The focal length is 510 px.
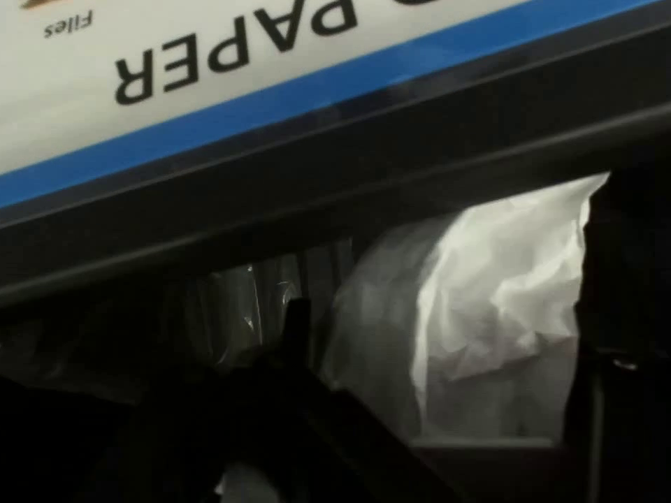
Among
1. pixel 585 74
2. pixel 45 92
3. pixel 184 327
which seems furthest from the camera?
pixel 184 327

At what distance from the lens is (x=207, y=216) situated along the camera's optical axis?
115 mm

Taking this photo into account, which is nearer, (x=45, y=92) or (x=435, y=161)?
(x=435, y=161)

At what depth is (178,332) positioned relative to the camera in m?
0.36

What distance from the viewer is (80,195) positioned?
126 millimetres

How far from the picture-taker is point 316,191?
110 mm

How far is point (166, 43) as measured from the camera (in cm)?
13.9

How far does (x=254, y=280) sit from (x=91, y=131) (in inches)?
12.89

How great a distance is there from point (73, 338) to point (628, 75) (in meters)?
0.26

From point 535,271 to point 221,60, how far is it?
0.10 m

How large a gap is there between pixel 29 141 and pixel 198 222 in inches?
2.47

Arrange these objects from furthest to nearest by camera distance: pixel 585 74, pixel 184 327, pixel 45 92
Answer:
pixel 184 327 → pixel 45 92 → pixel 585 74

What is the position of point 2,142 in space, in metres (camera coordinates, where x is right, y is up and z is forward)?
(-0.093, 0.031, 0.141)

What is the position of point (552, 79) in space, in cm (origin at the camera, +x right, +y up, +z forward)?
(4.4, 3.5, 10.6)

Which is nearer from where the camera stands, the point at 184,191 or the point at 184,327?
the point at 184,191

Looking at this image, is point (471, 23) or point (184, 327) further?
point (184, 327)

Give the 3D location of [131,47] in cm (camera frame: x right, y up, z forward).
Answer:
(-5.7, 5.7, 14.3)

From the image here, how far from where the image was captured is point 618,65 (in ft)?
0.34

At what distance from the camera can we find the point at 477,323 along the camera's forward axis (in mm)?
121

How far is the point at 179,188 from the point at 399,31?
0.208 ft

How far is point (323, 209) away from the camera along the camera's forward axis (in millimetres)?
110

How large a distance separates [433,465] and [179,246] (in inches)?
2.76

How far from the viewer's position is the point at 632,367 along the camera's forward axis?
12.2 cm
